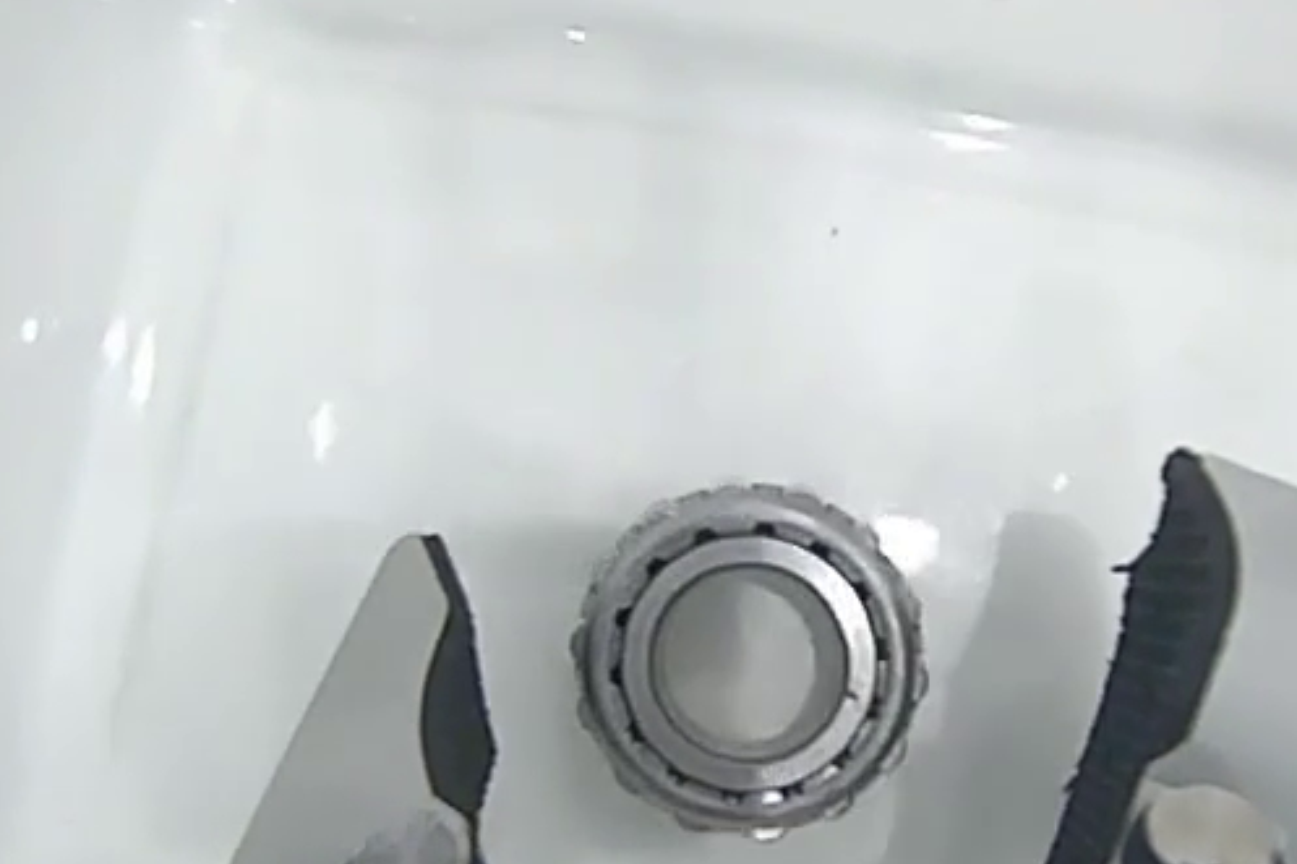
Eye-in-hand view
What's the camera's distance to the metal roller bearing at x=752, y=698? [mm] 128
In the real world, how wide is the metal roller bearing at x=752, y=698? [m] 0.035
